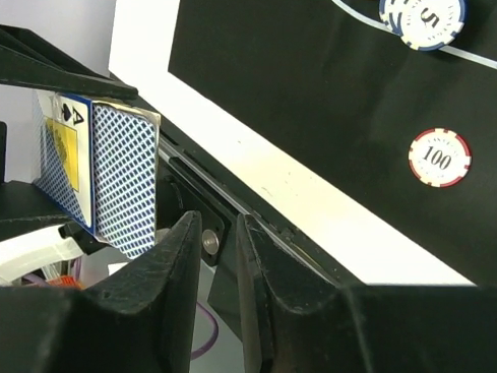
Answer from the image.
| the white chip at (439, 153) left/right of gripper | Right |
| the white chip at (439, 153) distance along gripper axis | 10 cm |
